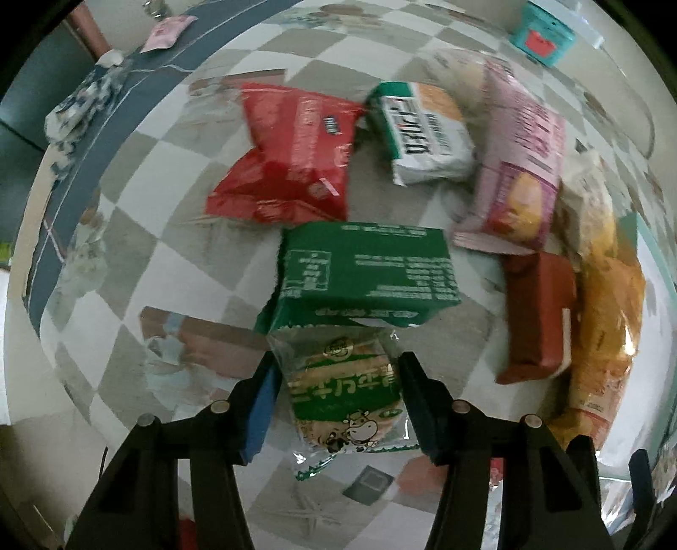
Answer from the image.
Prompt: The green packet at (351, 273): how wide?
Response: 1.7 inches

Prompt: How far away from the viewer does the red bag at (292, 178) sit?
Response: 4.2 inches

Prompt: how far between the red bag at (292, 178) and the green packet at (351, 273)
Response: 2.0 inches

Prompt: Camera distance of the pink bag at (518, 182)?
Response: 3.8 inches

